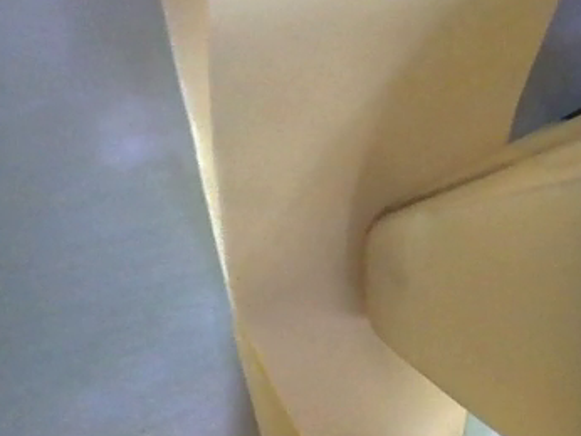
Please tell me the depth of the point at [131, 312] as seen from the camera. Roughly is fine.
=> The distance between the lens and the point at [131, 312] is 3 inches.
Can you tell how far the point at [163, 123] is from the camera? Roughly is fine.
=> The camera depth at the point at [163, 123] is 3 inches.
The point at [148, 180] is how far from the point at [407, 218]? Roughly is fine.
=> The estimated distance from the point at [148, 180] to the point at [407, 218] is 1 inch.
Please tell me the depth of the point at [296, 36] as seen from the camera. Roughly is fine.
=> The range from the camera to the point at [296, 36] is 3 inches.
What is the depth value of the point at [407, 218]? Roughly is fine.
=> Along the camera's viewing axis, the point at [407, 218] is 3 inches out.
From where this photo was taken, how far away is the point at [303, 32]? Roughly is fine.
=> In camera coordinates, the point at [303, 32] has a depth of 3 inches.
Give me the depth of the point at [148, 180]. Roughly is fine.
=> As far as I can tell, the point at [148, 180] is 3 inches from the camera.
